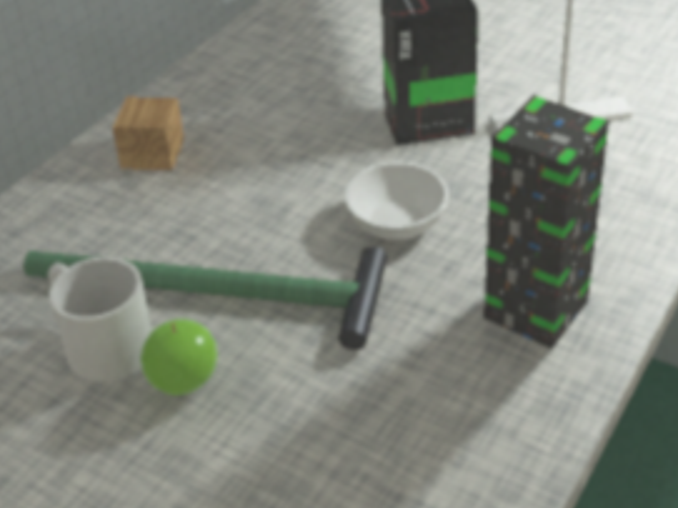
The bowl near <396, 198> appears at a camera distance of 1166 millimetres.
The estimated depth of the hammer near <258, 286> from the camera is 1059 millimetres.
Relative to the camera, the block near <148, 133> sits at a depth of 1197 millimetres.
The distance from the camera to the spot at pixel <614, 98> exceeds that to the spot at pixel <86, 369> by 263 millimetres.
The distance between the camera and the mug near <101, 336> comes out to 976 millimetres.
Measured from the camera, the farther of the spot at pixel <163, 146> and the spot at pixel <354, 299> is the spot at pixel <163, 146>.
